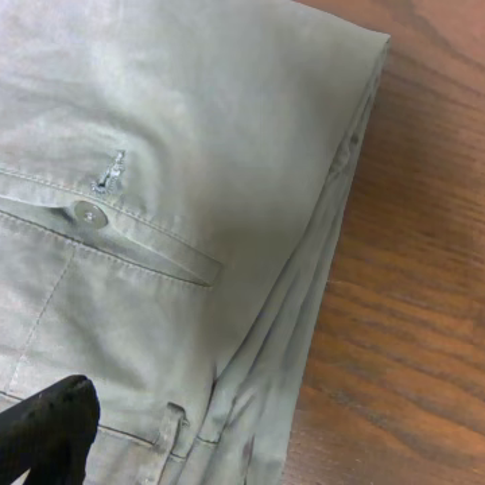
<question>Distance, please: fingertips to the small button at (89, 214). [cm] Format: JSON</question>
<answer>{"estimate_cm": 14.4}</answer>
